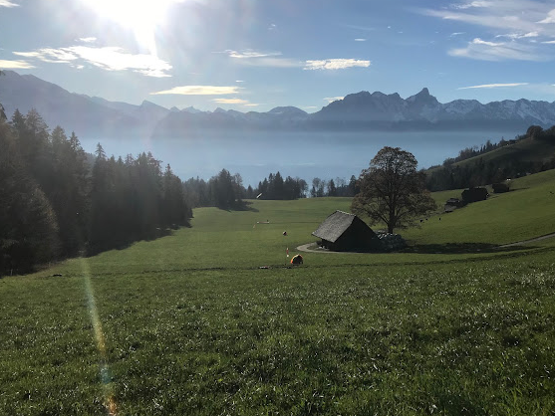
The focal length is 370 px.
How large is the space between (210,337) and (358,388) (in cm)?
594

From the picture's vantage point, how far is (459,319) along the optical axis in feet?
34.6

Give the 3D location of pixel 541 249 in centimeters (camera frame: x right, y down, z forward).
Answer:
(2844, 447, 3822)

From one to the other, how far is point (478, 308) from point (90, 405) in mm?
10851

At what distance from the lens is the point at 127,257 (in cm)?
5769

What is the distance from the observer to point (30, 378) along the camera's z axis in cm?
970

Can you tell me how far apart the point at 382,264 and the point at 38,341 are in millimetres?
34257

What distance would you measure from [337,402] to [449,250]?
4934cm

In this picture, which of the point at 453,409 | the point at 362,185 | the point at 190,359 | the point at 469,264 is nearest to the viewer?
the point at 453,409

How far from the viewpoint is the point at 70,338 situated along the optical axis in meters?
13.2

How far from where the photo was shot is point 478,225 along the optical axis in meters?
62.8

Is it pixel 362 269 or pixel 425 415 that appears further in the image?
pixel 362 269

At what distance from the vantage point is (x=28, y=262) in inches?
1783

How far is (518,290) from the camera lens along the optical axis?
13376mm

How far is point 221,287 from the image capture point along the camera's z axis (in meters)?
25.7

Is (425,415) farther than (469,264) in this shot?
No

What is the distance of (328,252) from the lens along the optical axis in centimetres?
5774

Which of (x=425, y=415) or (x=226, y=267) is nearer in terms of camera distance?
(x=425, y=415)

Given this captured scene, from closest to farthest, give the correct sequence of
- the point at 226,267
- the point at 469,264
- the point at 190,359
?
the point at 190,359 → the point at 469,264 → the point at 226,267

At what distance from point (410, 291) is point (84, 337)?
44.3 ft

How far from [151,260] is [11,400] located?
45715 mm

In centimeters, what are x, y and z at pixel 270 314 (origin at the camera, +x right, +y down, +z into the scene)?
(-26, 433, 1483)

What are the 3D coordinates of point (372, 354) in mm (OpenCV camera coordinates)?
(2458, 3806, 9374)
